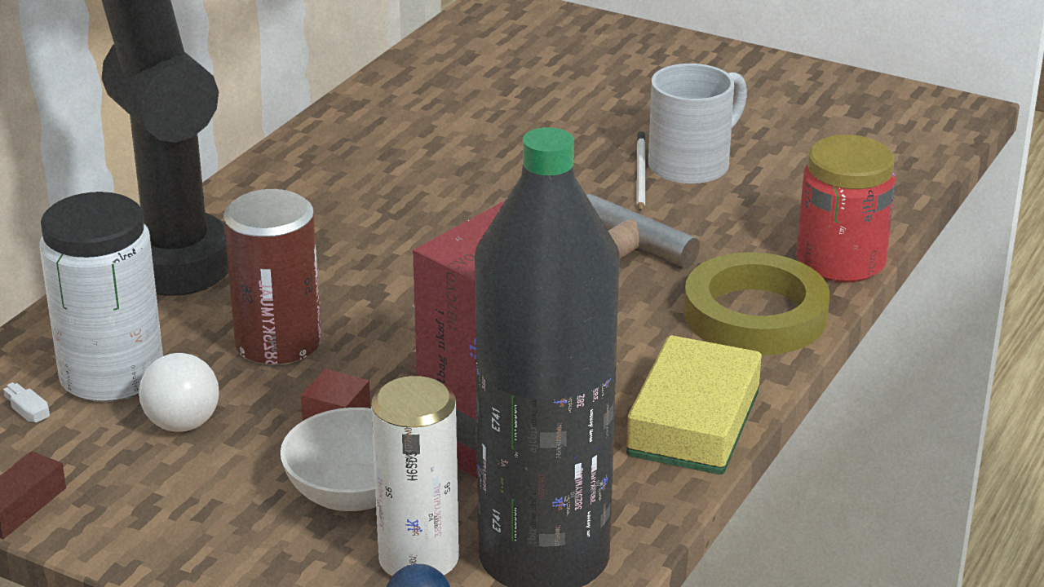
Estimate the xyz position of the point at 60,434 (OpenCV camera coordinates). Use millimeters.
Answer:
(-334, 102, 1464)

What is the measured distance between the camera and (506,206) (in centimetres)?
120.6

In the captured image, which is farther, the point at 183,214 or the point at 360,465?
the point at 183,214

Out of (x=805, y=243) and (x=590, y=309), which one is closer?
(x=590, y=309)

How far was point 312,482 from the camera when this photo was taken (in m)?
1.406

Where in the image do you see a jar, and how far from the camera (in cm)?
(100, 294), 144.1 cm

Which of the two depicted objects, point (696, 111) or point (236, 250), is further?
point (696, 111)

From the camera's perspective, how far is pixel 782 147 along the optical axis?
183.6 centimetres

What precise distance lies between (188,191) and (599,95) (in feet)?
1.580

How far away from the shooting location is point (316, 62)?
2.117 m

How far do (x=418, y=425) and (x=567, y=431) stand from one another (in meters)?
0.092

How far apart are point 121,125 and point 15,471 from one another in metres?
0.536

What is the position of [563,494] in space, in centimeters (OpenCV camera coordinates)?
(2.6, 12.7, 127.4)

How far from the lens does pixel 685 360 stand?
4.859ft

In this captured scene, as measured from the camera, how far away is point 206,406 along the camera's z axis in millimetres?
1444

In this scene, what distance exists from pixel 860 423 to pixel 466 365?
904mm

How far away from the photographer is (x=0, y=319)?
1767mm

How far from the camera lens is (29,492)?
4.509 feet

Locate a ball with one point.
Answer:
(179,392)
